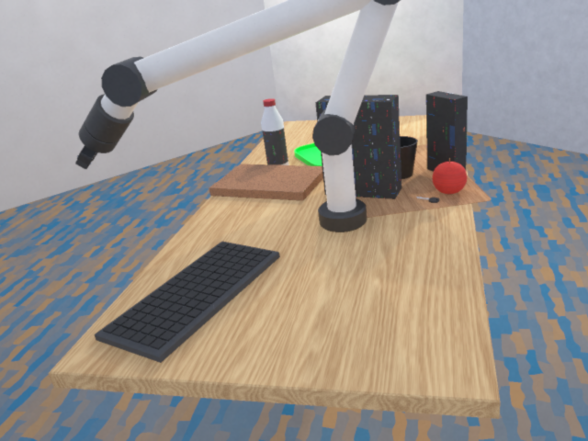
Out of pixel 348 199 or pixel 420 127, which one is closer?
pixel 348 199

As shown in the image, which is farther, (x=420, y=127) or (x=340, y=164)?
(x=420, y=127)

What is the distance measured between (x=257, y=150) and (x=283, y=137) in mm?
217

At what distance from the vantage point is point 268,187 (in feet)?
3.98

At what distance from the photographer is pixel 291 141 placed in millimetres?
1590

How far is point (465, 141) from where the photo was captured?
1.16 meters

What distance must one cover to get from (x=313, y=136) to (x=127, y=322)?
0.44 m

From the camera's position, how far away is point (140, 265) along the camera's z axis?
108.20 inches

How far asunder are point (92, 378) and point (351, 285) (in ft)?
1.30

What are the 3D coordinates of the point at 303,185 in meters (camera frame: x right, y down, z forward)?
(0.022, -0.080, 1.203)

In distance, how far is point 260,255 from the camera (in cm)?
93.7

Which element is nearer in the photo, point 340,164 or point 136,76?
point 136,76

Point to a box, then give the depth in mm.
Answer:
(446, 129), 1155 mm

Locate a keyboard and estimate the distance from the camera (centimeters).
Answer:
(186,300), 83.5 centimeters

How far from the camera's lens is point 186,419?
175.3 cm

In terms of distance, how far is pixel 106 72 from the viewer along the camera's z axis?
3.000ft

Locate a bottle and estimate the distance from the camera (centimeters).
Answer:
[274,134], 132.8 centimeters

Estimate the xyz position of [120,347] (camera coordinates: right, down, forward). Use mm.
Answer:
(-245, 180, 770)

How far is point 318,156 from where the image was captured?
4.660ft

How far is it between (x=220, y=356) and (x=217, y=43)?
1.647 feet
